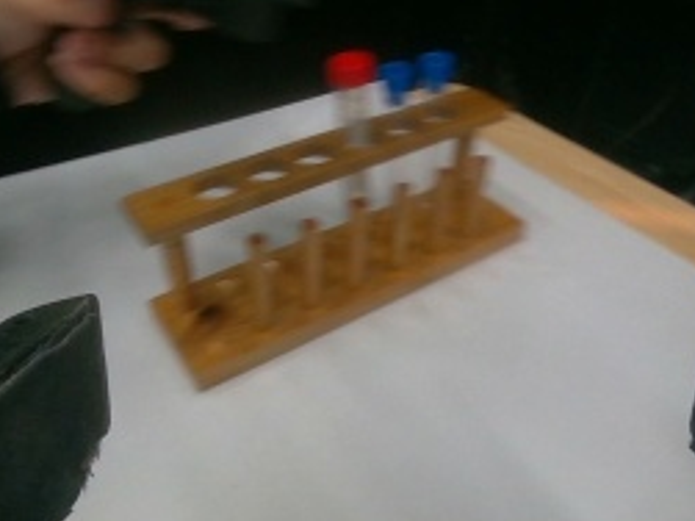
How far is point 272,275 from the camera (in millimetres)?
359

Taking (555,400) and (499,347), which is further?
(499,347)

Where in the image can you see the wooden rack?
(330,250)

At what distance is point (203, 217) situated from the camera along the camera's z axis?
289 mm

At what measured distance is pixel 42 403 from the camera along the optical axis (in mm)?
70

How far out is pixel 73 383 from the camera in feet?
0.252

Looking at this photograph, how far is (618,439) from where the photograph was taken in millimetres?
291

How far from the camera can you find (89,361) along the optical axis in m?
0.081

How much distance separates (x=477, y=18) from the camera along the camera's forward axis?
4.963 feet

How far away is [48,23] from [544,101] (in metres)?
1.522

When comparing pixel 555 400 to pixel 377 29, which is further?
pixel 377 29

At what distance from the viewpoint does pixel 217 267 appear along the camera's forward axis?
391 mm

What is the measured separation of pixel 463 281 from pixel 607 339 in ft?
0.296

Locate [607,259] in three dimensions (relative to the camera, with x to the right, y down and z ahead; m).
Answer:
(0.173, -0.001, 0.402)

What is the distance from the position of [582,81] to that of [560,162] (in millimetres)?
1123

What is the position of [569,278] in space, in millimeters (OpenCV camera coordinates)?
(141, 12, 385)

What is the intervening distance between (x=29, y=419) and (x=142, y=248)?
35.4 cm

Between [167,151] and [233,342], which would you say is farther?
[167,151]
